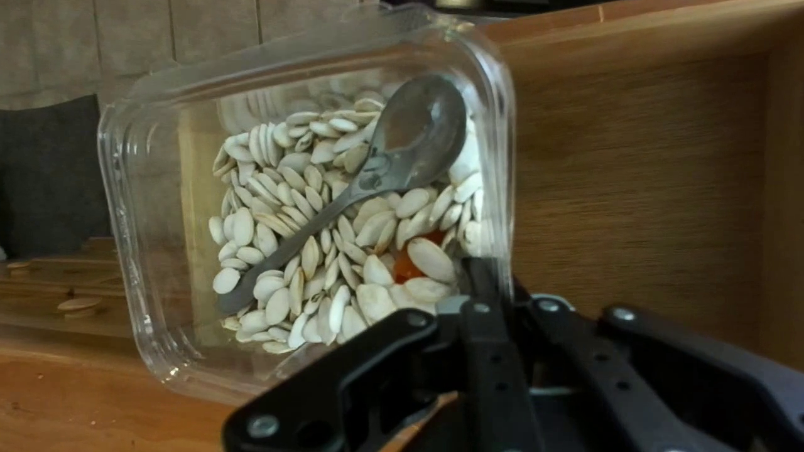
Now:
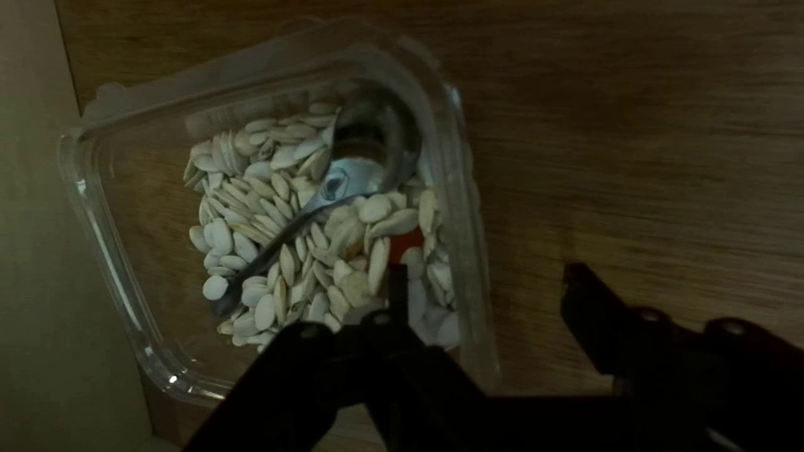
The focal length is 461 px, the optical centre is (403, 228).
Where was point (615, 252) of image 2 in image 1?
[575, 198]
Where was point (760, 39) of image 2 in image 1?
[603, 107]
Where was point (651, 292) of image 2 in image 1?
[594, 213]
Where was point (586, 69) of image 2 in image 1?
[546, 126]
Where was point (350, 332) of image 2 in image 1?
on the gripper
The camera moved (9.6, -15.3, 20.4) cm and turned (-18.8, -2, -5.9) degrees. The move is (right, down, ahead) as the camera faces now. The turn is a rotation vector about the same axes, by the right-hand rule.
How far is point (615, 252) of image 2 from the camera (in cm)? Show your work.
In image 1: (575, 198)
Lens distortion: small
With the camera's turn undone = (575, 198) rotated by (18.8, 2, 5.9) degrees = (618, 57)
Shift in y = 57 − 252 = -195 px
Pixels from centre = 57 − 228 = -171 px
Depth = (focal length × move down − pixels from centre × move ahead) / shift = (461 × (-15.3) − (-171) × 20.4) / (-195) = (-7053.3 − (-3488.4)) / (-195) = -3564.9 / (-195) = 18.3 cm
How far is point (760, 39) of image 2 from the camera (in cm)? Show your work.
In image 1: (603, 107)
Lens distortion: small
With the camera's turn undone = (603, 107) rotated by (18.8, 2, 5.9) degrees = (677, -53)
Shift in y = -53 − 39 = -92 px
Pixels from centre = -53 − 228 = -281 px
Depth = (focal length × move down − pixels from centre × move ahead) / shift = (461 × (-15.3) − (-281) × 20.4) / (-92) = (-7053.3 − (-5732.4)) / (-92) = -1320.9 / (-92) = 14.4 cm
